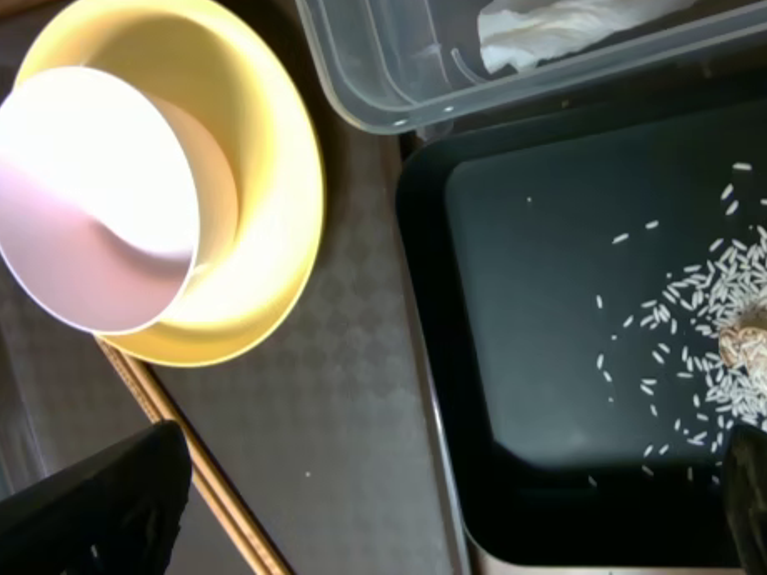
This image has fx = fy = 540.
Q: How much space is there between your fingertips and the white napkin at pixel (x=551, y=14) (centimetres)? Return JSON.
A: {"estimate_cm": 17.4}
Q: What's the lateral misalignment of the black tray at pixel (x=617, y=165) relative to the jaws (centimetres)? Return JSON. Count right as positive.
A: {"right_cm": 7.1}
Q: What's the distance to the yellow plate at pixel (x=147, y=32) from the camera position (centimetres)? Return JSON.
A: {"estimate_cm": 26.4}
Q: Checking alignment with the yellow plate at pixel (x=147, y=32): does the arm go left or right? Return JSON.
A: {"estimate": "left"}
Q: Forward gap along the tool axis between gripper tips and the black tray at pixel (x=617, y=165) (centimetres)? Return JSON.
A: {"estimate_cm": 15.6}
